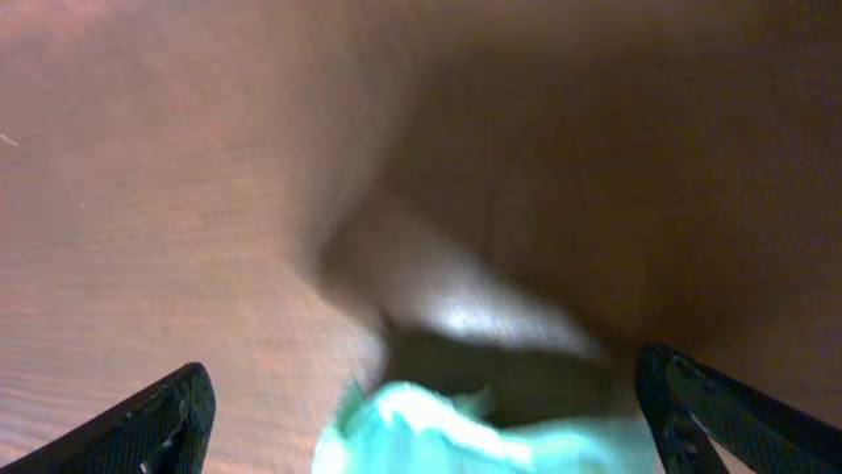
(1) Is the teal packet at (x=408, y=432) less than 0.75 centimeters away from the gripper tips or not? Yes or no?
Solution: no
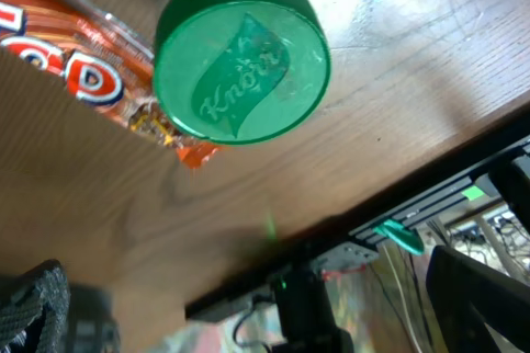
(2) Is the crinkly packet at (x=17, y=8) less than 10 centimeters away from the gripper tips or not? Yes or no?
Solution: no
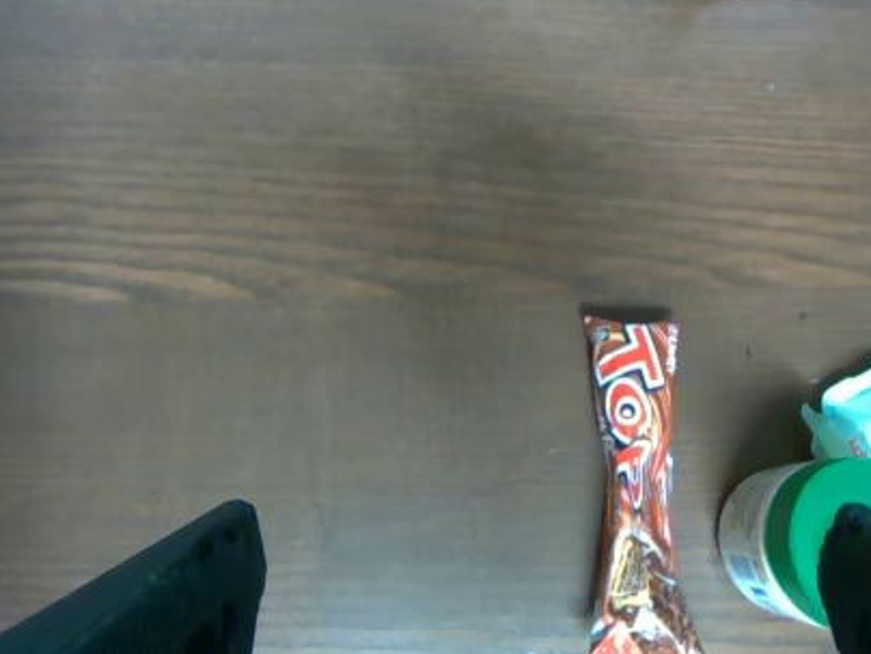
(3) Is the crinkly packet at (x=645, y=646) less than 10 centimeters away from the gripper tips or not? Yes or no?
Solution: no
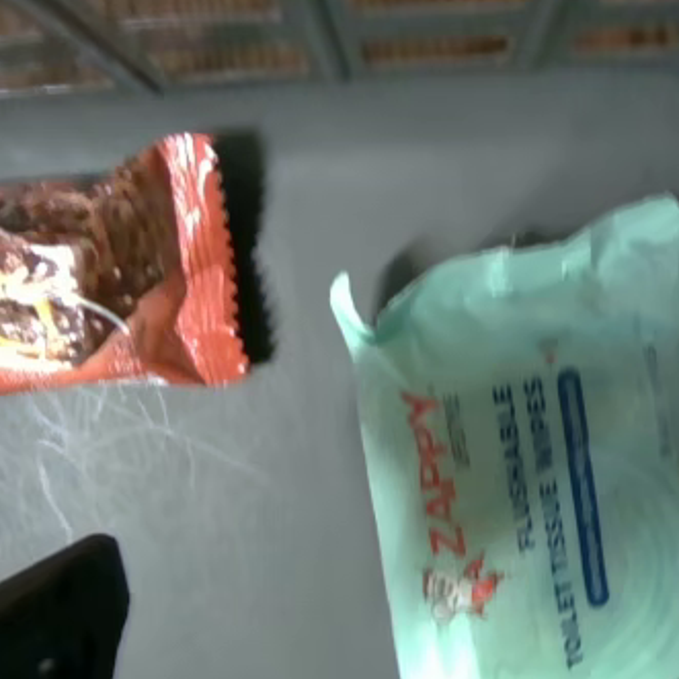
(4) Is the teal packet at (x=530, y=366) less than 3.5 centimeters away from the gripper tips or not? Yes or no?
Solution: no
